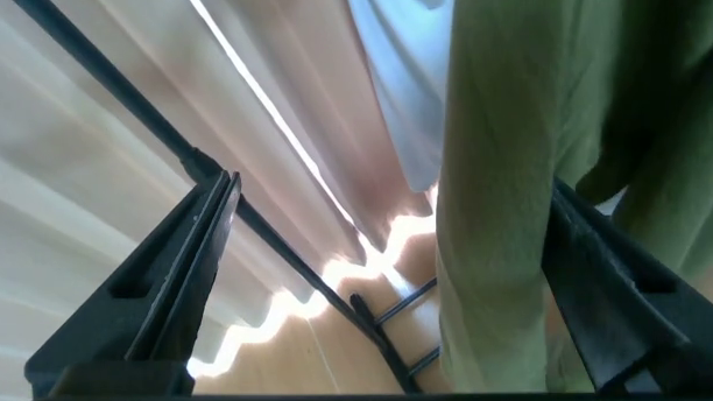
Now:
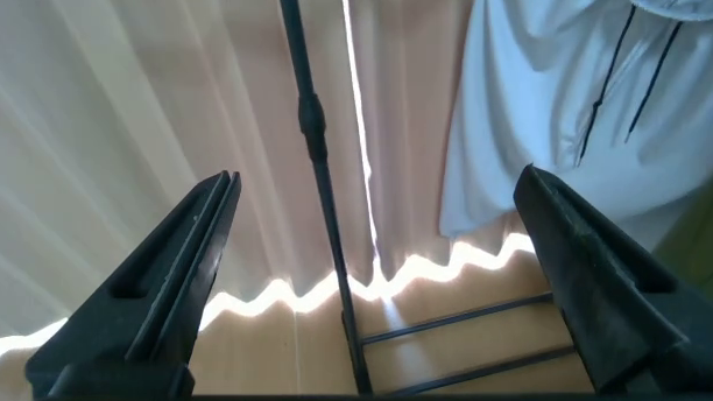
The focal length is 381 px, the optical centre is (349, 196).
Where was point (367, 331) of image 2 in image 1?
[381, 309]
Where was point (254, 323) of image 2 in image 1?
[273, 345]
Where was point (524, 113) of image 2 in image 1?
[435, 55]
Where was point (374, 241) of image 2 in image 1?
[352, 222]
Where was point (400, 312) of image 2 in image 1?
[405, 278]
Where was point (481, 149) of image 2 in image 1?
[411, 103]
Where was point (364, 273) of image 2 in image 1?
[356, 255]
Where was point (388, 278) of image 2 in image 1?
[381, 249]
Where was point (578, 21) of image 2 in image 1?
out of view
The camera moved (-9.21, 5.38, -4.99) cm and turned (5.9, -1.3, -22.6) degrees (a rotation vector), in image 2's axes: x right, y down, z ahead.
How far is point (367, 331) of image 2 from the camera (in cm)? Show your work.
In image 1: (381, 309)
Lens distortion: small
Corrected for the turn = (381, 309) rotated by (-5.9, 1.3, 22.6) degrees = (335, 358)
Parallax in x = 335 − 367 = -32 px
Pixels from centre = 335 − 349 = -14 px
Depth = (focal length × move right − pixels from centre × move ahead) / parallax = (381 × (-9.21) − (-14) × (-4.99)) / (-32) = (-3509.01 − 69.86) / (-32) = -3578.87 / (-32) = 111.8 cm
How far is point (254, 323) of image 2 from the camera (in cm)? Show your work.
In image 1: (273, 345)
Lens distortion: small
Corrected for the turn = (273, 345) rotated by (-5.9, 1.3, 22.6) degrees = (218, 349)
Parallax in x = 218 − 254 = -36 px
Pixels from centre = 218 − 349 = -131 px
Depth = (focal length × move right − pixels from centre × move ahead) / parallax = (381 × (-9.21) − (-131) × (-4.99)) / (-36) = (-3509.01 − 653.69) / (-36) = -4162.7 / (-36) = 115.6 cm
